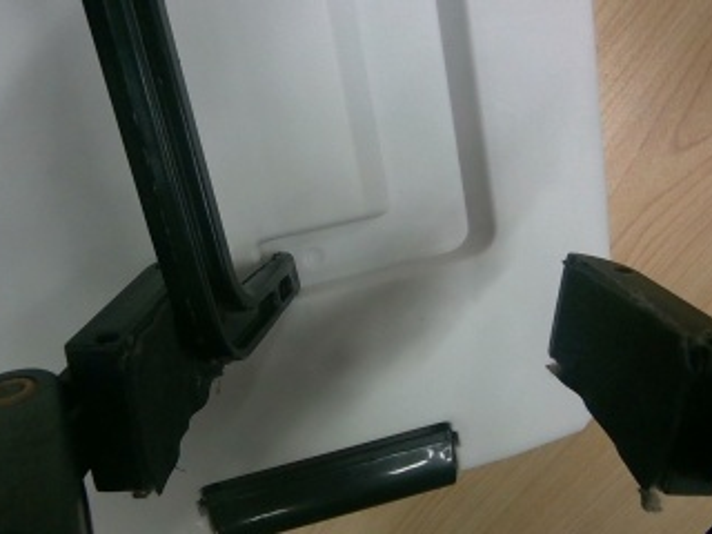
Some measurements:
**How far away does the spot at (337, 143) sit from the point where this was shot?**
Roughly 11.6 cm.

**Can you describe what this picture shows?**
Two dark gripper fingers are over a white panel with recessed grooves on a light brown wood-grain surface, with a long dark bent piece at the left and a glossy dark bar near the bottom.

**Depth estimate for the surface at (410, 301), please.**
Roughly 12.5 cm.

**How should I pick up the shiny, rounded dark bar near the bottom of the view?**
Grip it across its narrow width.

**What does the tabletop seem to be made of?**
Wood or wood-look laminate.

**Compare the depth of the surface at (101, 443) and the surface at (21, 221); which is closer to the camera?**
The surface at (101, 443).

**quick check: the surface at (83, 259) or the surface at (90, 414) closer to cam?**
The surface at (90, 414).

